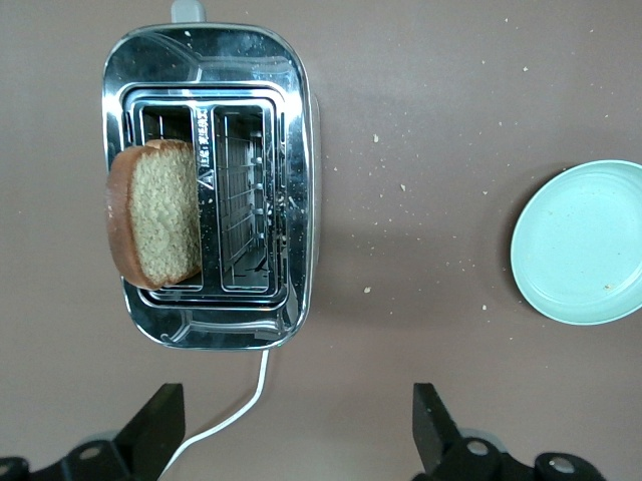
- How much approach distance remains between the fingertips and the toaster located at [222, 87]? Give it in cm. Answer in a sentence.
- Along the tool axis, the toaster located at [222, 87] sits beyond the tool tip by 11.8cm.
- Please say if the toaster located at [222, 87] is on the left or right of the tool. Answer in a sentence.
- Aligning the TCP with the toaster located at [222, 87] requires a shift to the left.
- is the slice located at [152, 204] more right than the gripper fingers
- nope
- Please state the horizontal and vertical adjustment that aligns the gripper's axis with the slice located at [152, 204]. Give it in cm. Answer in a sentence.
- In the gripper's own frame, pointing the fingers straight at the slice located at [152, 204] calls for a shift of 10.6cm left and 8.0cm up.
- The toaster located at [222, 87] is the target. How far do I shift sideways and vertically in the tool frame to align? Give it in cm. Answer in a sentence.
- Aligning the claw with the toaster located at [222, 87] in gripper coordinates takes 6.0cm left and 16.1cm up.
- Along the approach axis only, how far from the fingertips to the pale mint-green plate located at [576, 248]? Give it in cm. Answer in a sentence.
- Looking down the gripper's axis, the fingertips are behind the pale mint-green plate located at [576, 248] by 31.0cm.
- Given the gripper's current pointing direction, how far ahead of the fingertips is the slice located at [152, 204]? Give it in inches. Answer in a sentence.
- Along where the gripper points, the separation between its tips and the slice located at [152, 204] is 4.1in.
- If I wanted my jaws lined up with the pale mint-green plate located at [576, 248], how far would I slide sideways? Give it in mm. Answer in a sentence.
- Compared with the fingertips, the pale mint-green plate located at [576, 248] sits off to the side by 317mm right.
